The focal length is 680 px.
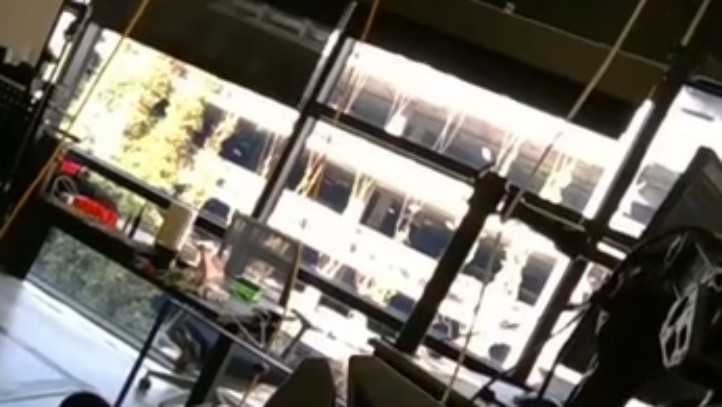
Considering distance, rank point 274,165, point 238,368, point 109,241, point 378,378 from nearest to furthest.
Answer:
point 378,378 → point 109,241 → point 238,368 → point 274,165

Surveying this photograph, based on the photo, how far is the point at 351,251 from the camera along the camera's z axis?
3478 millimetres

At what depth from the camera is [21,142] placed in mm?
2326

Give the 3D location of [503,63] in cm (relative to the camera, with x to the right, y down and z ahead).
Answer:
(66.9, -66.3, 344.9)

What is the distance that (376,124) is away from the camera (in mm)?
3526

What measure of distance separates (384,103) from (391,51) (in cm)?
26.1

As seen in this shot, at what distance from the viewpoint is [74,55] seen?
3.807 meters

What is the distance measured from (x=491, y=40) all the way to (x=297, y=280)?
57.97 inches

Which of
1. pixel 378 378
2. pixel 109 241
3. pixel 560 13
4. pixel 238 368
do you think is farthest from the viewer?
pixel 560 13

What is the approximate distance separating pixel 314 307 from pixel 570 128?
4.950 feet

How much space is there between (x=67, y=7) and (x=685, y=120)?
10.410 ft

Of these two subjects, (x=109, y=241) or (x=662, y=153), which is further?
(x=662, y=153)

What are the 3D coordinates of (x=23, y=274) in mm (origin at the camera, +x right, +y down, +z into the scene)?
(-1983, 411, 3730)

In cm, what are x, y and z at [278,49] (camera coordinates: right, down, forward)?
(-44.6, -80.4, 360.7)

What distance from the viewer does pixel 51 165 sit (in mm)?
2407

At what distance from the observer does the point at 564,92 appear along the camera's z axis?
11.082 ft

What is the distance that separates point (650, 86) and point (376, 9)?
1.302 meters

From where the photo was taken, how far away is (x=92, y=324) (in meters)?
3.625

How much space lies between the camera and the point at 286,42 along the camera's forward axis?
3.604 m

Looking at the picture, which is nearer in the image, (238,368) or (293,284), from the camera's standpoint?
(238,368)

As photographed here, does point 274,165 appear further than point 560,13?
Yes

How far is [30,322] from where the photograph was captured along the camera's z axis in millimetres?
3395

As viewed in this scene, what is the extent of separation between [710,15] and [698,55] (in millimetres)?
173
